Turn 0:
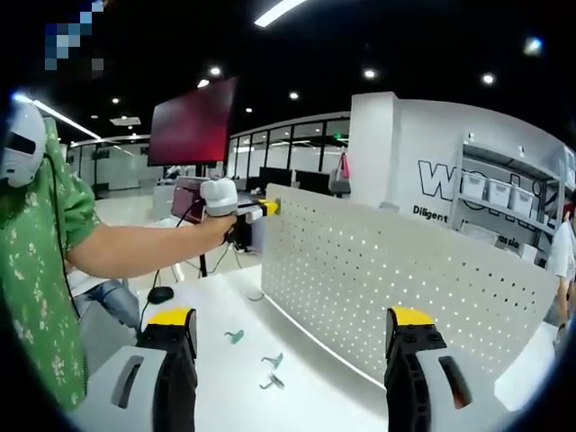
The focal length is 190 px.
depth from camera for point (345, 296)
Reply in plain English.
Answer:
The distance from the camera to point (345, 296) is 35.9 centimeters.
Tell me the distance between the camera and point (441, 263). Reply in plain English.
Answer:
The photo places point (441, 263) at a depth of 21.1 centimeters.
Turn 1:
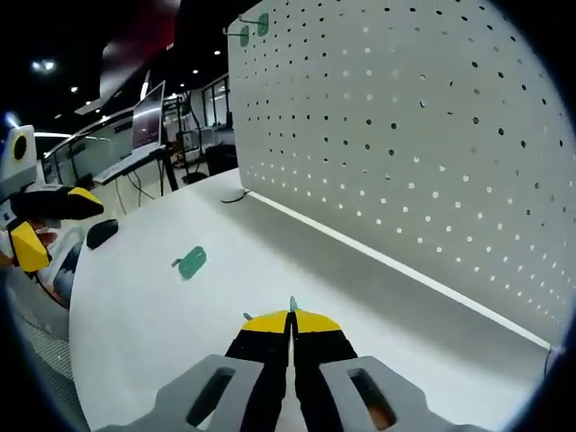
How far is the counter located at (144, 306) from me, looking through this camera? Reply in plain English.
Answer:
Relative to the camera, the counter located at (144, 306) sits at a depth of 15.5 centimeters.
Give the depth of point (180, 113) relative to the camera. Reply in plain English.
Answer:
The range from the camera to point (180, 113) is 233.7 centimeters.
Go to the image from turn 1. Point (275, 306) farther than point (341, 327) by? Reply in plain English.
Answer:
The distance from the camera to point (275, 306) minus the distance to point (341, 327) comes out to 2.3 centimeters.
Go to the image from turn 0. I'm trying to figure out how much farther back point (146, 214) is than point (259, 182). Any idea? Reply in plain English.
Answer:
With point (259, 182) set to zero depth, point (146, 214) sits at 55.7 centimeters.
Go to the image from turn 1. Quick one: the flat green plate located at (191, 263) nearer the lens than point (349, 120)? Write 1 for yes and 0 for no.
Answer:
0
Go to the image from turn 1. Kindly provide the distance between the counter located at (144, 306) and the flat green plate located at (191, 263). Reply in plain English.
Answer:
In the real scene, the counter located at (144, 306) and the flat green plate located at (191, 263) are separated by 8.3 centimeters, point to point.
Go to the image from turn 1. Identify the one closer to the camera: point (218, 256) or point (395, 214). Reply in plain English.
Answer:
Between point (218, 256) and point (395, 214), the one closer to the camera is point (395, 214).
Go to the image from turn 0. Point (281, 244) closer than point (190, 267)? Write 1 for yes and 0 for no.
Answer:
1
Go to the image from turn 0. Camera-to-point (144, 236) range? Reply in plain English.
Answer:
Judging by eye, point (144, 236) is 27.4 centimeters from the camera.
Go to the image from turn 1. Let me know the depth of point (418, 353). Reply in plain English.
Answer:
Point (418, 353) appears at a camera distance of 10.8 centimeters.
